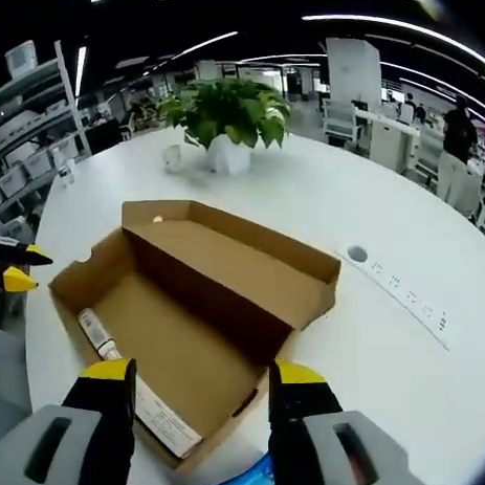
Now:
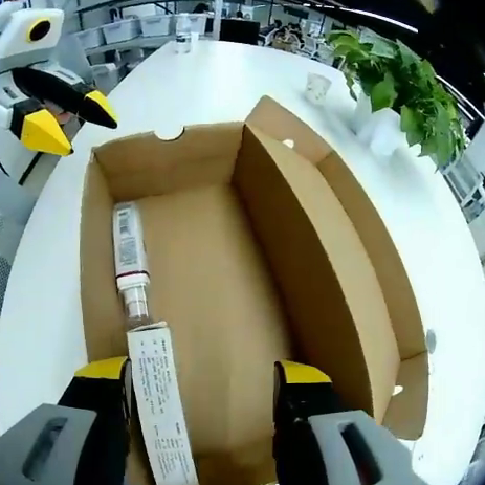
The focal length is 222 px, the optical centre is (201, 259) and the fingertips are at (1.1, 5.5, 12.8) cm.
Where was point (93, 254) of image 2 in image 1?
[79, 342]
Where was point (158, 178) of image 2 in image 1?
[94, 287]
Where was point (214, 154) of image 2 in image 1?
[117, 255]
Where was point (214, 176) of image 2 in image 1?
[125, 269]
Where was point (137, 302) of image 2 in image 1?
[115, 357]
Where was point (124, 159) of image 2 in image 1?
[68, 284]
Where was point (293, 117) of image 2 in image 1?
[149, 202]
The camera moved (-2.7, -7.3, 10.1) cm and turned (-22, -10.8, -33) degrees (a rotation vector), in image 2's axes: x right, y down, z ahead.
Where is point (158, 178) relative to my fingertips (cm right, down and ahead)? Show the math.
Match in image 1: (94, 287)
Lens distortion: significant, but it mostly cancels in the depth
Without the rotation = (94, 287) rotated by (22, 10.8, 33) degrees = (161, 153)
Disparity in y = 153 − 178 = -25 px
Pixels from centre = 153 − 259 = -106 px
Depth = (focal length × move down − pixels from centre × move ahead) / disparity = (222 × (-7.3) − (-106) × 10.1) / (-25) = (-1620.6 − (-1070.6)) / (-25) = -550 / (-25) = 22.0 cm
Right of the camera ≈ -4.5 cm
Down from the camera ≈ -8.5 cm
Offset = (right, down, depth) − fingertips = (-4.5, -8.5, 22.0) − (1.1, 5.5, 12.8) = (-5.6, -14.0, 9.2) cm
Would closing now pinch that exact spot? no
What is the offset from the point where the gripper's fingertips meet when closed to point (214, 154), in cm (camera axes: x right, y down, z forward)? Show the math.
Match in image 1: (117, 255)
Lens distortion: too large to triangulate
Estimated depth ≈ 21.6 cm
Right of the camera ≈ 1.3 cm
Down from the camera ≈ -11.1 cm
Offset = (right, down, depth) − fingertips = (1.3, -11.1, 21.6) − (1.1, 5.5, 12.8) = (0.2, -16.6, 8.8) cm
Would closing now pinch that exact spot? no
